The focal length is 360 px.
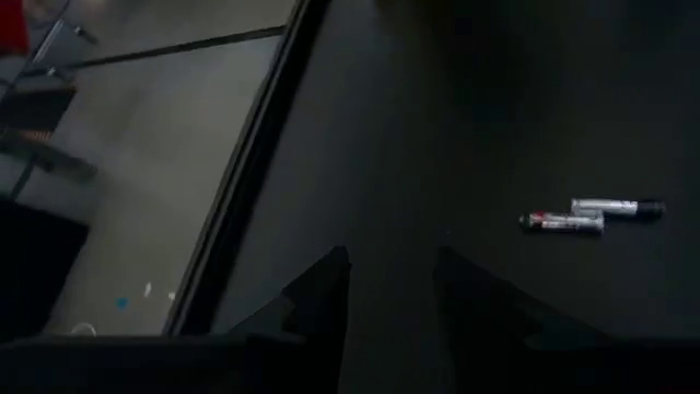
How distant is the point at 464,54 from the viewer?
29.5cm

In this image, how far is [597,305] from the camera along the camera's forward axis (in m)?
0.194

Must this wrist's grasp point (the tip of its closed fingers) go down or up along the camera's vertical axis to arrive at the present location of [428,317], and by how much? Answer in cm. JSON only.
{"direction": "down", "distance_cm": 5.8}

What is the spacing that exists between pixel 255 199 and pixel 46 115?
362.3 cm

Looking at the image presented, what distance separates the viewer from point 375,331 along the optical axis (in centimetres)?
24.3

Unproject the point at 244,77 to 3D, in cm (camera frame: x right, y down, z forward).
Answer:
(-58.5, -66.7, 191.4)

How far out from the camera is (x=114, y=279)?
1734 mm

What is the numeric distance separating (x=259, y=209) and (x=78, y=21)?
4.447 m

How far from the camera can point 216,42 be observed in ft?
7.181

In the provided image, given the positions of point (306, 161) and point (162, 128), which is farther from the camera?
point (162, 128)

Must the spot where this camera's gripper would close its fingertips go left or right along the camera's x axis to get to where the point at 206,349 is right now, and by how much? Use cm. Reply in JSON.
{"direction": "left", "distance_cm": 2.5}

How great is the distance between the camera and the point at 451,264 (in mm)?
91

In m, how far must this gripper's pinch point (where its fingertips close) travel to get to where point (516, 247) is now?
0.148

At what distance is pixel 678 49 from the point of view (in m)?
0.224

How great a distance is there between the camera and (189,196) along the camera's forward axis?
5.664 feet

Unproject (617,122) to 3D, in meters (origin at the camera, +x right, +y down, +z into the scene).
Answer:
(0.170, -0.050, 0.224)

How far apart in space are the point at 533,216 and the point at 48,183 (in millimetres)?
3139

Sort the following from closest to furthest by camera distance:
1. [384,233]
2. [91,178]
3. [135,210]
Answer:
[384,233] < [135,210] < [91,178]

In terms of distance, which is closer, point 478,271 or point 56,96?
point 478,271

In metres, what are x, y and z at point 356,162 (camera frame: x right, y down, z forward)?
(0.003, -0.032, 0.303)

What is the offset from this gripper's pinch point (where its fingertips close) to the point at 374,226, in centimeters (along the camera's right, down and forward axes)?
(0.7, 0.1, 16.3)

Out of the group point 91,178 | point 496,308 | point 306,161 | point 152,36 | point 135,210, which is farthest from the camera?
point 152,36

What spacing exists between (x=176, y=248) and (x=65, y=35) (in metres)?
3.132

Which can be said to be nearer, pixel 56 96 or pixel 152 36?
pixel 152 36

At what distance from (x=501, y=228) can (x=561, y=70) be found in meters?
0.125

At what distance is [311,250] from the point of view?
0.290 metres

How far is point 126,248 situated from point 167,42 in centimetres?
153.7
